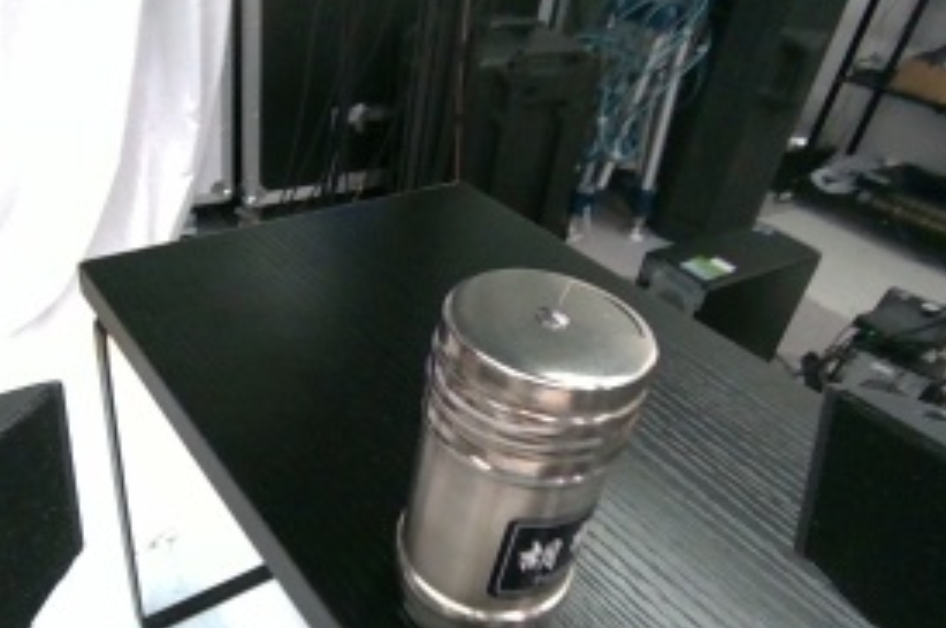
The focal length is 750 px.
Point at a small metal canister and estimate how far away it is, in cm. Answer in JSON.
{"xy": [540, 360], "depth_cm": 13.0}
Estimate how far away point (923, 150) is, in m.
2.644
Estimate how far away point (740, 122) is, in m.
2.108
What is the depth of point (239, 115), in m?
1.932
